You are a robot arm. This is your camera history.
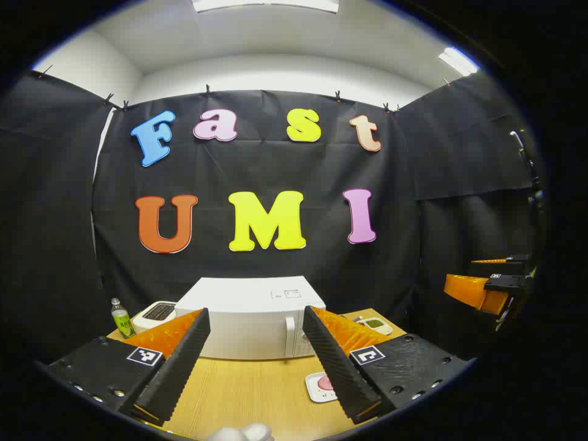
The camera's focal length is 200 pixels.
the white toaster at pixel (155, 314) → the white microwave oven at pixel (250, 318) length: 0.309 meters
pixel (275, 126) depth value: 0.871 meters
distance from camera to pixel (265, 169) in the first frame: 0.852 meters
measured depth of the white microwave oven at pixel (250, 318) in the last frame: 0.400 meters
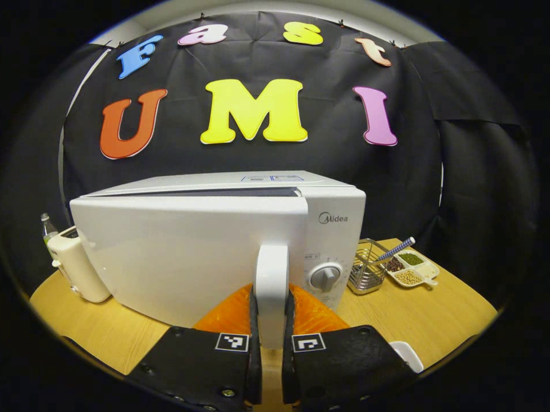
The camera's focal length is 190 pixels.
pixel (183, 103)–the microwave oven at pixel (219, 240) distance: 0.608 meters
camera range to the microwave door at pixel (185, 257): 0.140 meters
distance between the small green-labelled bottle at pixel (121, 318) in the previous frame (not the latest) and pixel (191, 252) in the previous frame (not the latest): 0.445 meters
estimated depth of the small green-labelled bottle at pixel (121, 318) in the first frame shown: 0.347 meters
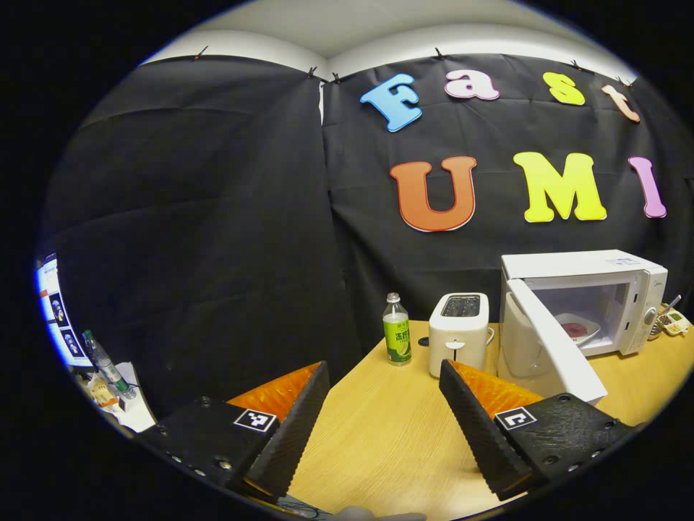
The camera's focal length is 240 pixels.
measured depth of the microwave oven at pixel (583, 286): 0.244 meters
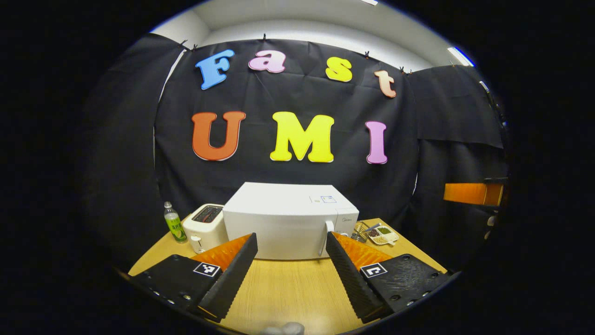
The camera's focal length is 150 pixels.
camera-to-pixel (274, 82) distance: 0.682 meters
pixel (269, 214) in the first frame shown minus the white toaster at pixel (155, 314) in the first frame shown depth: 0.437 meters
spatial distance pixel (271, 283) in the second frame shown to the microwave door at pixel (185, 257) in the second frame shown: 0.082 meters
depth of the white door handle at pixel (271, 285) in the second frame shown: 0.110 meters
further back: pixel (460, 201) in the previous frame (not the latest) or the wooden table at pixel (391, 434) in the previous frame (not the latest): Pixel (460, 201) in the previous frame (not the latest)
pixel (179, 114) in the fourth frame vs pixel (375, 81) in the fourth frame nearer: Pixel (179, 114) in the fourth frame
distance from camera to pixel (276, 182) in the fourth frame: 0.777 meters
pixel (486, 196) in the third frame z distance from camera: 0.630 meters
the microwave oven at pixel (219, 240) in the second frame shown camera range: 0.133 meters
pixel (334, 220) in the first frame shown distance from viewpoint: 0.901 meters
